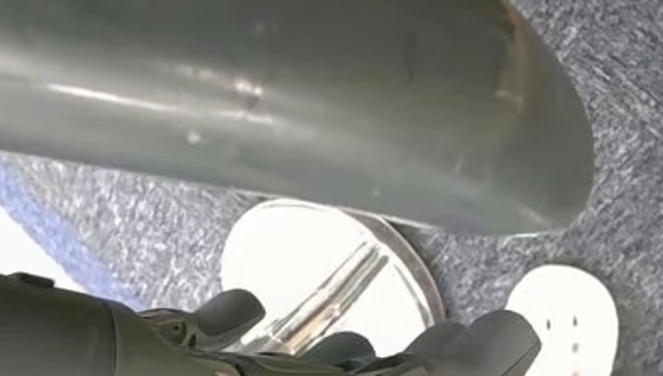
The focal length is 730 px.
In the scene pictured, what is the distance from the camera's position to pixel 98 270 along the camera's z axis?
56.90 inches

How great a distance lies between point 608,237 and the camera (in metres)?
0.84

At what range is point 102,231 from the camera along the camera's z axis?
1380 mm

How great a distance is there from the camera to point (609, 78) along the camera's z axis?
0.76 meters

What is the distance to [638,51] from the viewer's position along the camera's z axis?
73.0 cm

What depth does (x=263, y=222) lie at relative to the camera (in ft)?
3.67

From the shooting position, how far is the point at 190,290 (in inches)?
51.60
